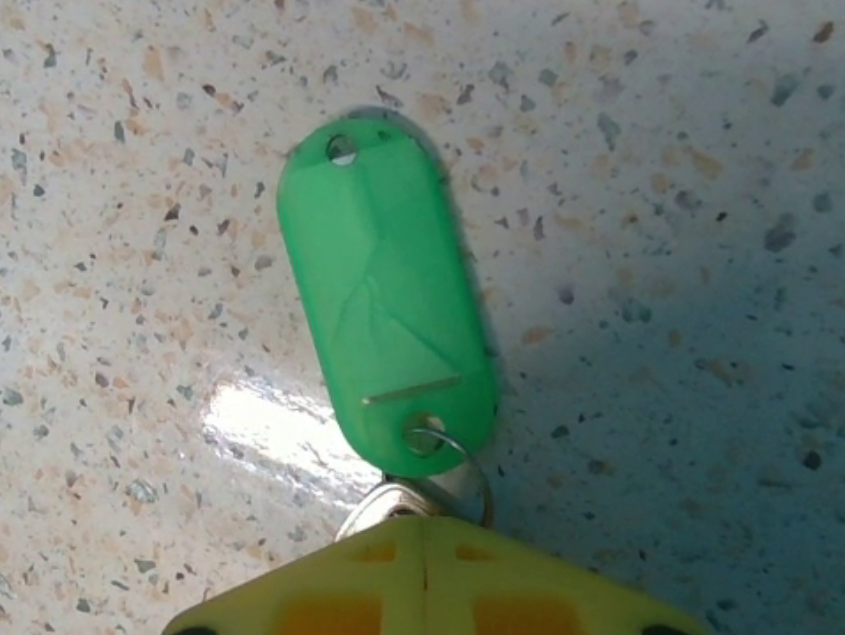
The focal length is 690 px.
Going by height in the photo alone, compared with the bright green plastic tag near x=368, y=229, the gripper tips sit lower.
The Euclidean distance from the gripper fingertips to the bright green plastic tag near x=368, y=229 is 4 centimeters.
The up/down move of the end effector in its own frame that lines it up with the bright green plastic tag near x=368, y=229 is 4 centimeters up.
